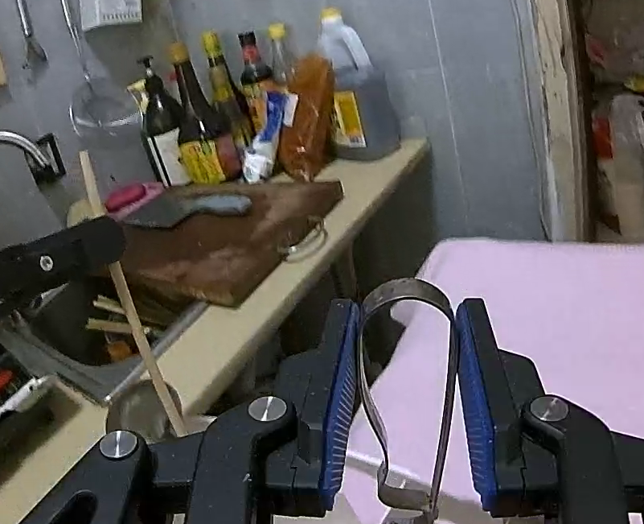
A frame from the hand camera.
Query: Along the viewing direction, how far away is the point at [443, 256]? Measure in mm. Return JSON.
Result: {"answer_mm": 494}
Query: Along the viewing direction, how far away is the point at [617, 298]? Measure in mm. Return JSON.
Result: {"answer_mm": 372}
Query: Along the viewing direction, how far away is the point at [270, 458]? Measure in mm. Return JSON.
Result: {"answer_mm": 80}
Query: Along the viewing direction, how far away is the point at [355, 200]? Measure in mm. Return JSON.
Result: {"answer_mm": 688}
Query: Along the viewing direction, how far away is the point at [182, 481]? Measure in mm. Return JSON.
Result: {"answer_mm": 77}
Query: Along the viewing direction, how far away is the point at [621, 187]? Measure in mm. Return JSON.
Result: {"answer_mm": 1473}
